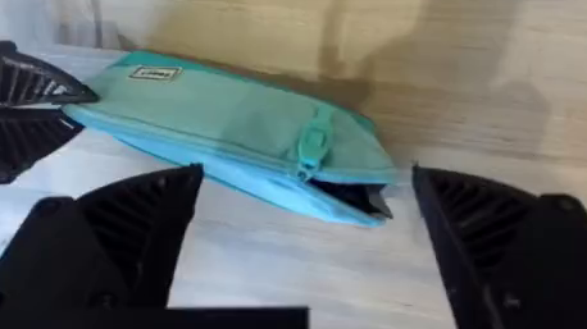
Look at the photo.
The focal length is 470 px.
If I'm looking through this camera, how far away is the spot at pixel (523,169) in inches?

Measured from the camera, the spot at pixel (523,169) is 13.4 in away.

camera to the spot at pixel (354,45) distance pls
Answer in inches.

The spot at pixel (354,45) appears at a camera distance of 13.3 in.

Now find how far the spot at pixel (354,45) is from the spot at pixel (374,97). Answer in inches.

The straight-line distance between the spot at pixel (374,97) and the spot at pixel (354,45) is 1.6 in.

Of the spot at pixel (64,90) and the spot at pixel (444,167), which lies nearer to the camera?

When the spot at pixel (64,90) and the spot at pixel (444,167) are compared by distance to the camera, the closer is the spot at pixel (64,90).

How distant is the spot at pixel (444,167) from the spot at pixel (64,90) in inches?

The distance from the spot at pixel (64,90) to the spot at pixel (444,167) is 10.5 in.

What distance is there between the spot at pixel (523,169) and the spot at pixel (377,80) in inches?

The actual distance between the spot at pixel (523,169) and the spot at pixel (377,80) is close to 4.9 in.

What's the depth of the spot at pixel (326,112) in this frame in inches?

The spot at pixel (326,112) has a depth from the camera of 12.0 in.

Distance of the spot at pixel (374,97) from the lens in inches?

The spot at pixel (374,97) sits 13.6 in from the camera.

